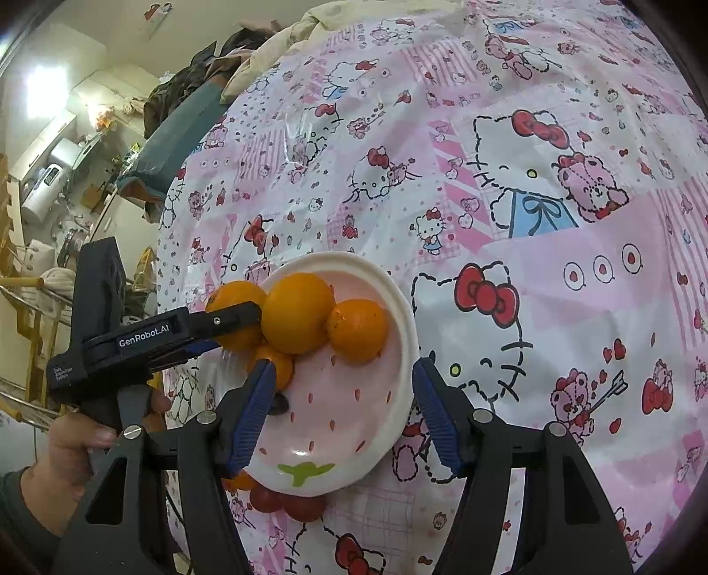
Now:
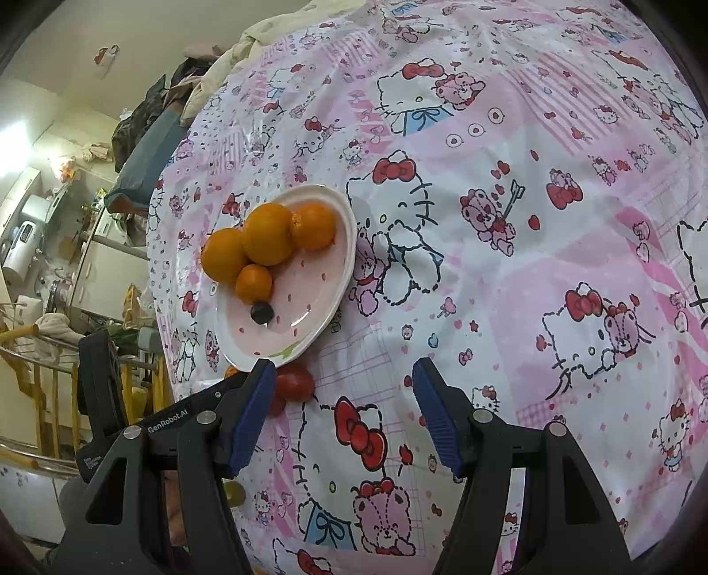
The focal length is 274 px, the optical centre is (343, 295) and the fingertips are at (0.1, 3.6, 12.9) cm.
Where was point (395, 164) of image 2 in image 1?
[492, 288]
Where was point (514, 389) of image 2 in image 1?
out of view
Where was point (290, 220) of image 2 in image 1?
[329, 314]
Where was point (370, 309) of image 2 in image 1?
[406, 474]
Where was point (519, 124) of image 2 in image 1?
[655, 293]
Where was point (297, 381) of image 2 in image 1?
[304, 506]
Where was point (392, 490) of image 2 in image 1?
out of view
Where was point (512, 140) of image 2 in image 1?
[642, 314]
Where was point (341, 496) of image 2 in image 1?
out of view
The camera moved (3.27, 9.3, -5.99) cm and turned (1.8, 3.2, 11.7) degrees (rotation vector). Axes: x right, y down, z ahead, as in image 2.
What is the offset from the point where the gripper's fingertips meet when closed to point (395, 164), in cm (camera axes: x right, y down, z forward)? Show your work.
Match in image 1: (492, 288)
Lens distortion: too large to triangulate
Depth by eye: about 21.1 cm
Right of the camera: about 4.5 cm
Down from the camera: about -11.1 cm
From the fingertips = (right, down, depth) - fingertips = (4.5, -11.1, 21.1) - (0.1, 3.6, 12.9) = (4.4, -14.7, 8.2) cm
Would closing now pinch that exact spot? no
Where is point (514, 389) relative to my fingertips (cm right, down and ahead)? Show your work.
Match in image 1: out of view, so can't triangulate
Depth by eye: about 11.8 cm
Right of the camera: about 9.1 cm
Down from the camera: about 5.0 cm
From the fingertips = (right, down, depth) - fingertips = (9.1, 5.0, 11.8) - (0.1, 3.6, 12.9) = (9.0, 1.4, -1.1) cm
Would closing now pinch that exact spot? no
